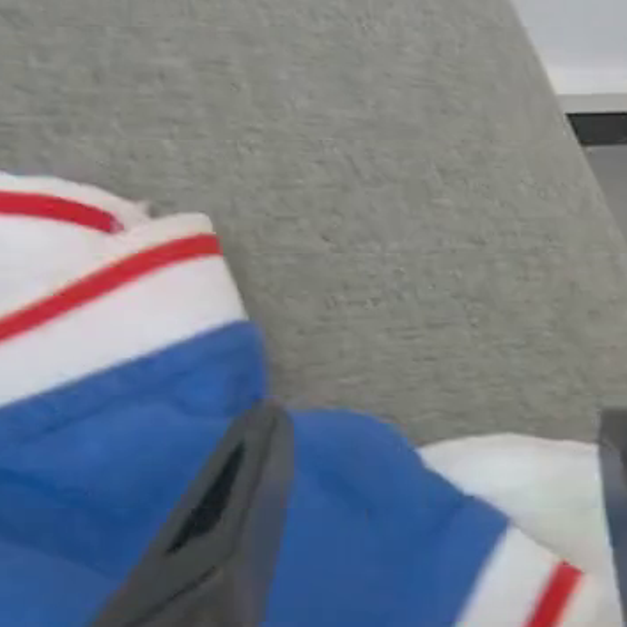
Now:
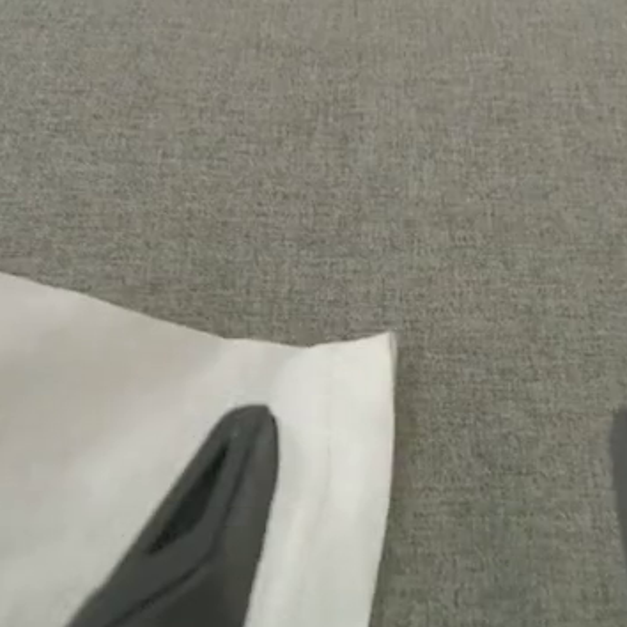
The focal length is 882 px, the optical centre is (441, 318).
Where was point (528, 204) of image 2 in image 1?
out of view
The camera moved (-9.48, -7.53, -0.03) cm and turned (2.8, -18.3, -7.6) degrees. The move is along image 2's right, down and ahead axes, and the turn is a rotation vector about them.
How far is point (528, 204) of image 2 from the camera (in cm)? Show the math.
In image 1: out of view, so can't triangulate
Depth ~ 22.5 cm
